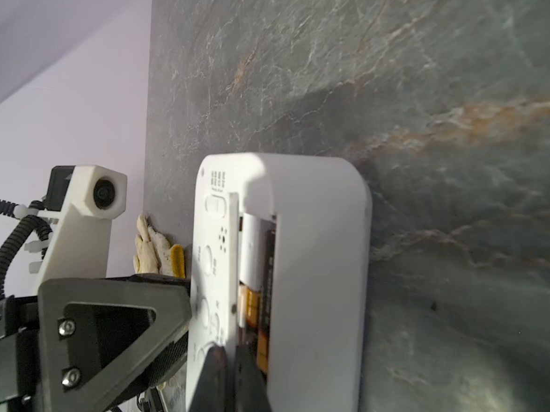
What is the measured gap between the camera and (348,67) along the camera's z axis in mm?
134

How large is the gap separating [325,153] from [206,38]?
0.649 feet

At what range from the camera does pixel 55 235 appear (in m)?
0.17

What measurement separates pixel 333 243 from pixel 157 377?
0.13 m

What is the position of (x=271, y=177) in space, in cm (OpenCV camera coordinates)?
(-0.2, -0.8, 9.4)

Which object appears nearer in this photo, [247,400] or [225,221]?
[247,400]

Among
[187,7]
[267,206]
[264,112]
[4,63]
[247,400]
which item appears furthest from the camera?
[4,63]

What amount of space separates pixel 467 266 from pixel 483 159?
2.8 cm

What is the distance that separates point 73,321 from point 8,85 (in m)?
0.55

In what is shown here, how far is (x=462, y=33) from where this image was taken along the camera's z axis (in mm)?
98

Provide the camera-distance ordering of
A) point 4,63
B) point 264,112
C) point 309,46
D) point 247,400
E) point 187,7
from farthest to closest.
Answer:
point 4,63 → point 187,7 → point 264,112 → point 309,46 → point 247,400

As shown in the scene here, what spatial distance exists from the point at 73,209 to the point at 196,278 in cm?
10.2

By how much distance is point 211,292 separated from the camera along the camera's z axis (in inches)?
4.51

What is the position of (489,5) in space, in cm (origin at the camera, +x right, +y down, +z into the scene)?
(5.7, -5.1, 9.3)

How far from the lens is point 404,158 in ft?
0.38

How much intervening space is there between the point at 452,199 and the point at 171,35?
40.4cm

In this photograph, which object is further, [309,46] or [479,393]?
[309,46]

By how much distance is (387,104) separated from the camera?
0.391 feet

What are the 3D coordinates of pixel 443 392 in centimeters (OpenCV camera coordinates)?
(4.8, 5.1, 10.6)

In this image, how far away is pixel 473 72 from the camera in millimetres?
96

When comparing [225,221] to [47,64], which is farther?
[47,64]

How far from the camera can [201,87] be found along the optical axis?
0.28 metres

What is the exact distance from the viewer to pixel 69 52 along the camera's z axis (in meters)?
0.51
